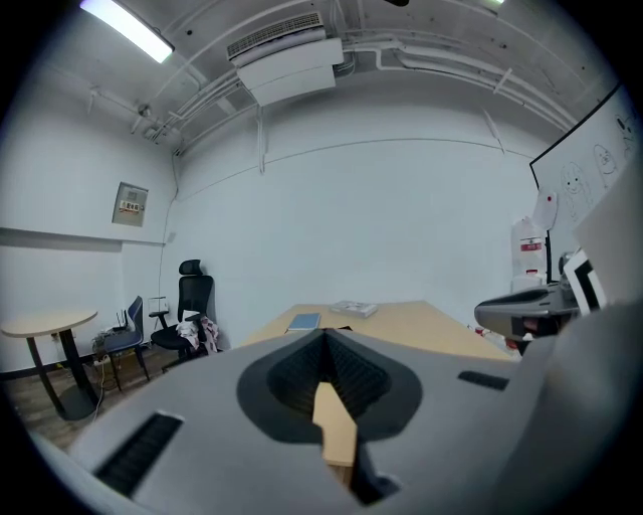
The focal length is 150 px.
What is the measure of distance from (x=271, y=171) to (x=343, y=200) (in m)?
0.80

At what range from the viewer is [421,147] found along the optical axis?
39.94 inches

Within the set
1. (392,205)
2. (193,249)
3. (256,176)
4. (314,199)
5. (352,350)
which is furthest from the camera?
(193,249)

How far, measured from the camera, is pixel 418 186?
1.02 meters

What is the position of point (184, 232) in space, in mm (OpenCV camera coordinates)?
(-1899, -324, 1642)

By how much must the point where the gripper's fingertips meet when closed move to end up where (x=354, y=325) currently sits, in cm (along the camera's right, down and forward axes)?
(15.3, 29.5, 60.3)

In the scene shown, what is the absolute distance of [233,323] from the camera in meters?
1.38

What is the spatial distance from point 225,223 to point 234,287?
68.6 centimetres

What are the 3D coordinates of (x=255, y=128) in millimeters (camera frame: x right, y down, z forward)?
(-812, -1566, 1426)

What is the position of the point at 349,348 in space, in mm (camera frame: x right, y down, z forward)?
(16, 53, 79)

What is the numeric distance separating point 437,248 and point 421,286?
1.010 ft

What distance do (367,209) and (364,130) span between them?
32.00 inches

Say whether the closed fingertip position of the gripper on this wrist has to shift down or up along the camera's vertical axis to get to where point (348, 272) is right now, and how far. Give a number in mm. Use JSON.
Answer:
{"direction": "down", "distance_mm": 67}

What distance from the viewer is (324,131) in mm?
1229

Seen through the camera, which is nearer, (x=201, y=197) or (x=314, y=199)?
(x=314, y=199)

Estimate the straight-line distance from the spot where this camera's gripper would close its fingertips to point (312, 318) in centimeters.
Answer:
76.9

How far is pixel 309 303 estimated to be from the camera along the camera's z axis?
1191 millimetres

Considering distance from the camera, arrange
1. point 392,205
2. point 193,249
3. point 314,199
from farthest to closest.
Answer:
point 193,249
point 314,199
point 392,205

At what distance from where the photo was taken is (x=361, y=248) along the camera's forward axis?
3.662ft

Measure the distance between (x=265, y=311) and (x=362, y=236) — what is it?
1.06 m

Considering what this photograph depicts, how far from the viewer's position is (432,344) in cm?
42.9

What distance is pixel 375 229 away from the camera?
1.10 m

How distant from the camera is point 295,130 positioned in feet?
4.28

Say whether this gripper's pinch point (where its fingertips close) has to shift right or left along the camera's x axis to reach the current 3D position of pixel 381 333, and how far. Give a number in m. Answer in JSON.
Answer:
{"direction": "right", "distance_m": 0.249}

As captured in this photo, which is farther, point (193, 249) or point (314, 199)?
point (193, 249)

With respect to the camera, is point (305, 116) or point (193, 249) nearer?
point (305, 116)

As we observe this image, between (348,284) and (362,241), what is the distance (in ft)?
1.11
